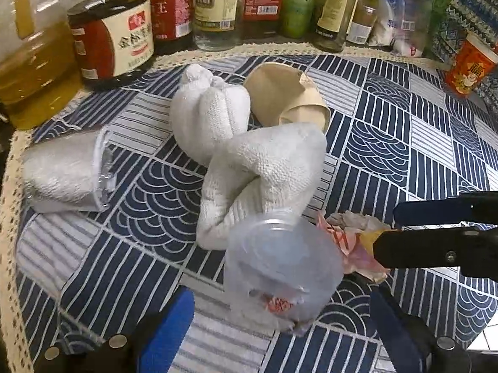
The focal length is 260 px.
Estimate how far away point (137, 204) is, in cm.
17.9
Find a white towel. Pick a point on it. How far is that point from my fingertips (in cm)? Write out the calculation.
Where the fingertips would meet: at (283, 289), depth: about 13.1 cm
White towel: at (267, 169), depth: about 13.2 cm
Forward = object depth - fingertip depth = 13.2 - 13.1 = 0.1 cm
Right of the fingertips: about -0.8 cm
Down from the fingertips: about -6.2 cm
Total distance = sqrt(forward^2 + right^2 + down^2) = sqrt(0.1^2 + (-0.8)^2 + (-6.2)^2) = 6.3 cm
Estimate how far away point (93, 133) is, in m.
0.136
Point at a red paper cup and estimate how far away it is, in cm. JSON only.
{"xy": [475, 61], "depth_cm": 32.5}
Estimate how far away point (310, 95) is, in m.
0.182
